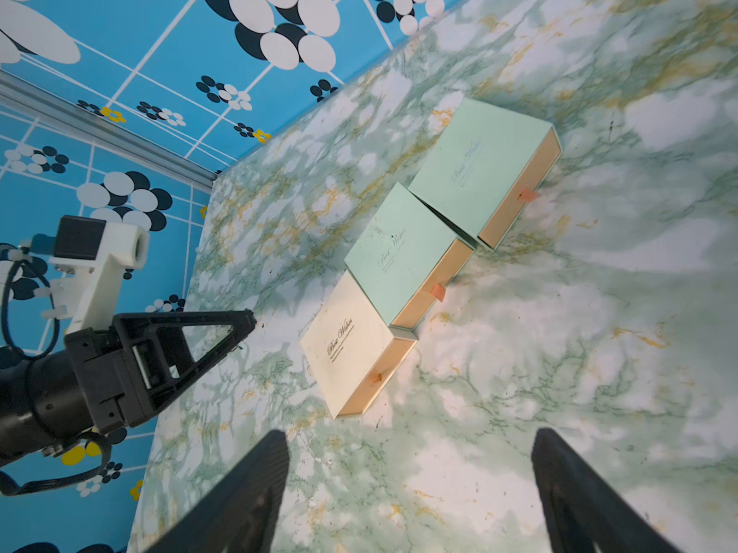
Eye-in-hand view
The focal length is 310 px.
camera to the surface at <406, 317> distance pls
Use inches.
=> Looks like 10 inches.
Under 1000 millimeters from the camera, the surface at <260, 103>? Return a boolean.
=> true
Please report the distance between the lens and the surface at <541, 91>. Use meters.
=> It's 0.25 meters away.
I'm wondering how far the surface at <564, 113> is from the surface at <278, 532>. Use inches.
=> Best guess: 18 inches.
